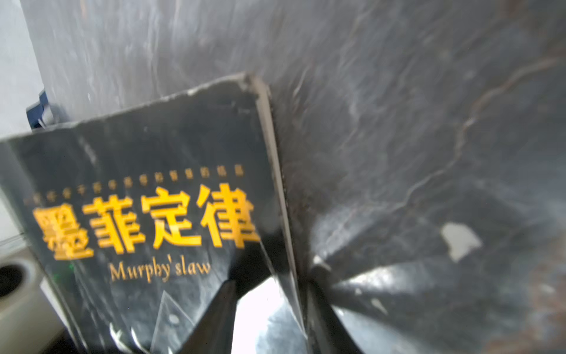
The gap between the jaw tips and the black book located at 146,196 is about 0.07 m.
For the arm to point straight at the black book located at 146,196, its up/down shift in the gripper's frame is 0.04 m up.
